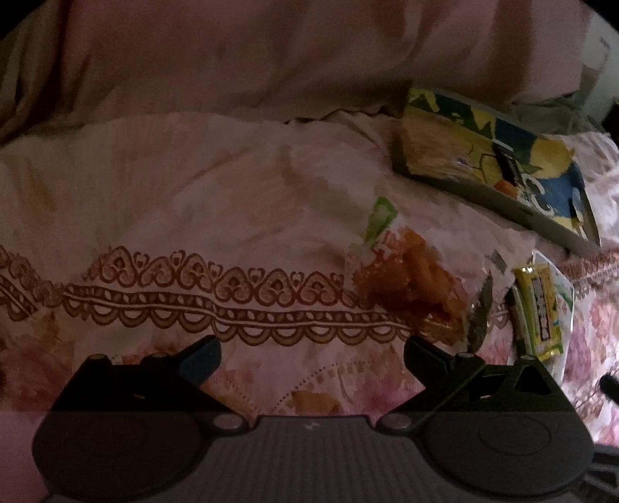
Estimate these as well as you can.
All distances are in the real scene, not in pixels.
> Could you work out the distance between pixel column 168, row 320 and pixel column 147, row 52?
around 386 mm
> What's the range from the camera to pixel column 168, row 320?
around 182 mm
> Which is further into the scene, pixel column 394, row 438 or pixel column 344, row 357?
pixel column 344, row 357
> I need to know if pixel column 166, row 266 is closer than 83 mm to the camera.
no
> What's the distance from my viewpoint to pixel column 242, row 351?
around 195 mm
> How far does the camera sit from pixel column 260, row 347?
around 199 mm
> How far does the camera sit from pixel column 147, row 52?
around 272 mm
